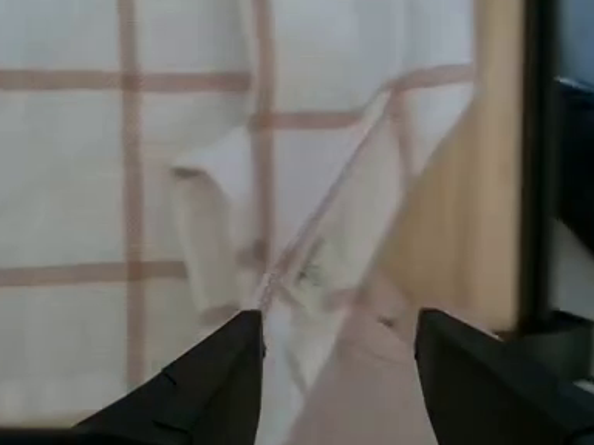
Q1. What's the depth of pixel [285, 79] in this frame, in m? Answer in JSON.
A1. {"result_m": 0.181}

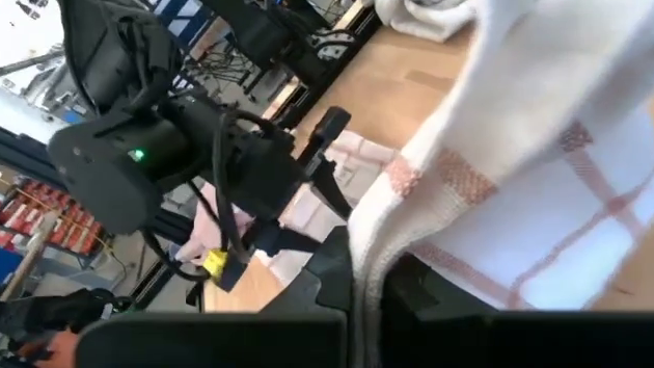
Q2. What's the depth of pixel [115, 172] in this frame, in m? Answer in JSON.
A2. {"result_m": 0.208}

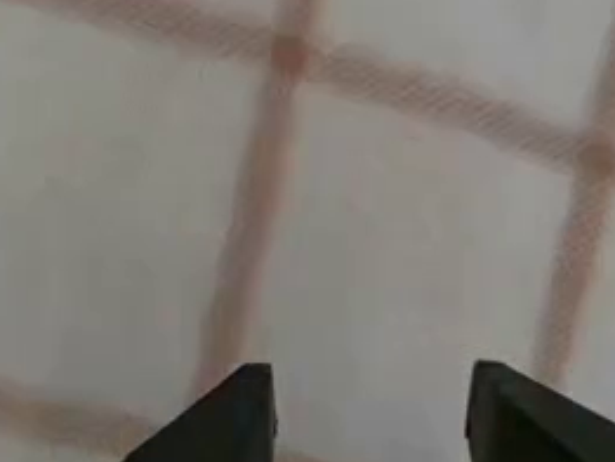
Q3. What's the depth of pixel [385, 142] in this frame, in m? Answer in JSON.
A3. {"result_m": 0.152}

